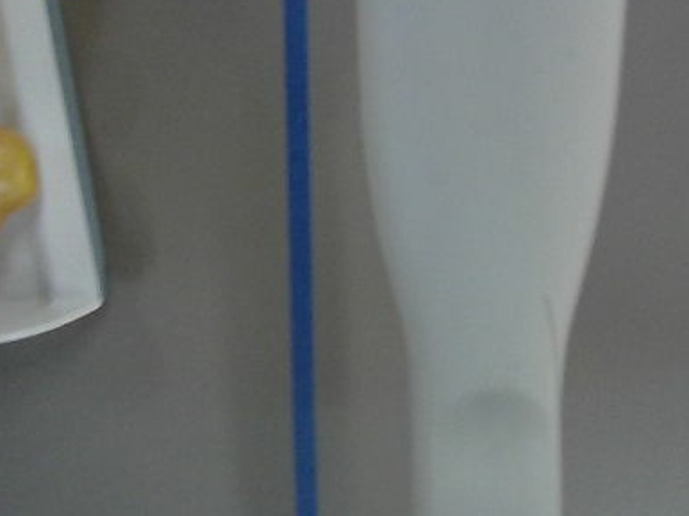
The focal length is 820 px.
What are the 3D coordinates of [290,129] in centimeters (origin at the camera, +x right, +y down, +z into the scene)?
(-2.3, -5.5, 35.3)

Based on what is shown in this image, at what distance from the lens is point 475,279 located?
0.129m

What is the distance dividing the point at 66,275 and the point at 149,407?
2.75 inches

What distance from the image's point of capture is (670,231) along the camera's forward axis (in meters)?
0.340

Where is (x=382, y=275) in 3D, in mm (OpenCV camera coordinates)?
(17, 8, 361)

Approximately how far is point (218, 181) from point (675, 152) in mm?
194

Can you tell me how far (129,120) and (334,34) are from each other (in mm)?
96

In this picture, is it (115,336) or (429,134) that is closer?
(429,134)

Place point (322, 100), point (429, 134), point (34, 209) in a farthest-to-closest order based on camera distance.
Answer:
point (34, 209), point (322, 100), point (429, 134)

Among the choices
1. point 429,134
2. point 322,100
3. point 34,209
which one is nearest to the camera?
point 429,134

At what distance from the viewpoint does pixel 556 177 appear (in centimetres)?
13.0

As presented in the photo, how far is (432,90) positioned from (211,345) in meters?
0.267

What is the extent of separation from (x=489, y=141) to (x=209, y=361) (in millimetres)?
272

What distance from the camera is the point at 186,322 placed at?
1.232 feet

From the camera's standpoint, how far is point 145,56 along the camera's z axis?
354mm

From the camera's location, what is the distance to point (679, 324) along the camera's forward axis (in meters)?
0.348

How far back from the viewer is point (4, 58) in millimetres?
361

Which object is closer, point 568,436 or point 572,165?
point 572,165

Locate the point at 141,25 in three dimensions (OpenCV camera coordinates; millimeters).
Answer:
(-85, -98, 352)

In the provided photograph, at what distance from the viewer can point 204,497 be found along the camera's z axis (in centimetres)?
39.1

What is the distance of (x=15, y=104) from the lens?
365 mm

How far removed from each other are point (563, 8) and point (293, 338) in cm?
26.1
